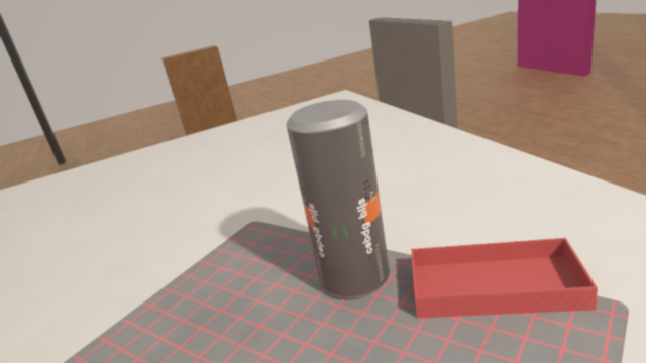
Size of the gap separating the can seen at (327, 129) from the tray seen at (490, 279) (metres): 0.017
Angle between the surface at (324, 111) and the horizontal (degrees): 0
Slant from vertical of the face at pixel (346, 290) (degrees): 0
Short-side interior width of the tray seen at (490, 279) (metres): 0.052
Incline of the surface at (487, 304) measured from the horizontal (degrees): 90
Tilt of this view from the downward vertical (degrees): 65
